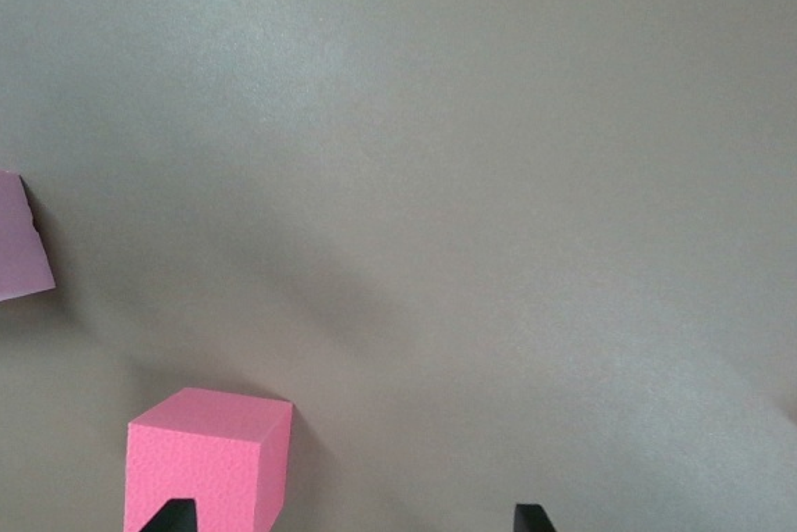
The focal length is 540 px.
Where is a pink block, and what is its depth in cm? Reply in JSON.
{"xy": [207, 471], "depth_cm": 23.3}
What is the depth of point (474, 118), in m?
0.26
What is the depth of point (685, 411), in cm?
27.6
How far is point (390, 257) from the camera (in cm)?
27.4
